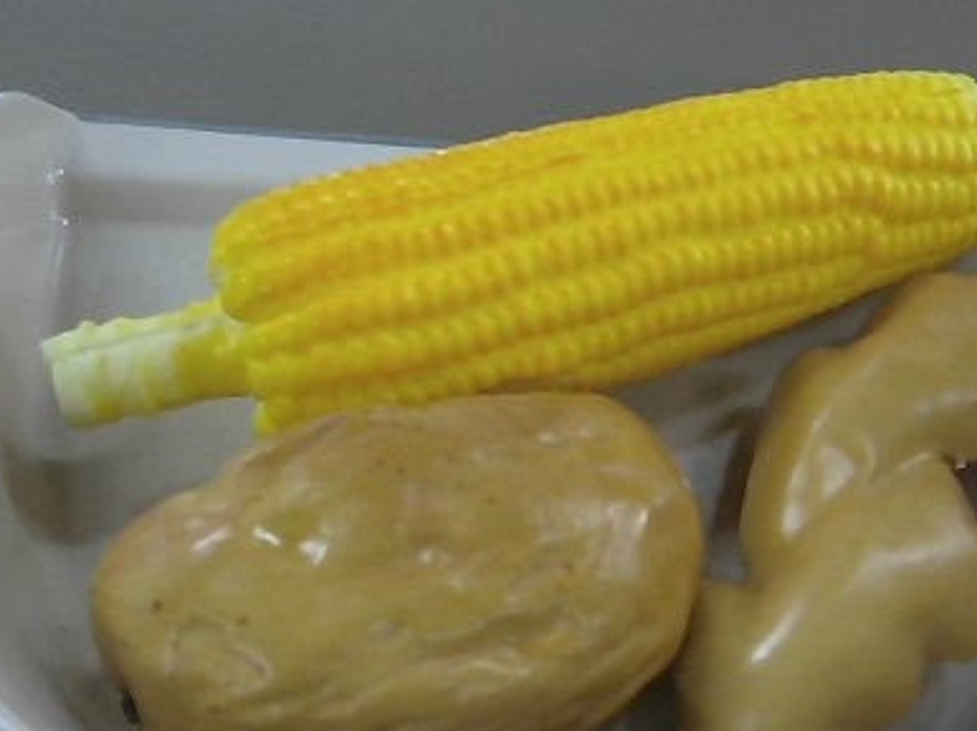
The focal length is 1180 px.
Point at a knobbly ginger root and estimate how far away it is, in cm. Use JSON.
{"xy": [874, 580], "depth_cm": 17.9}
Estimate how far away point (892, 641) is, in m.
0.18
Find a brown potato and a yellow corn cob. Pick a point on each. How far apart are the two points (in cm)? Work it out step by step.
Brown potato: at (403, 600), depth ≈ 15.0 cm
Yellow corn cob: at (611, 251), depth ≈ 19.3 cm
Difference across the image ≈ 5.7 cm
Depth difference = 19.3 − 15.0 = 4.3 cm
Distance = √(difference across the image² + depth difference²) = √(5.7² + 4.3²) = 7.1 cm
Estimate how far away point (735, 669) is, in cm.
17.3
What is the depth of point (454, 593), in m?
0.15
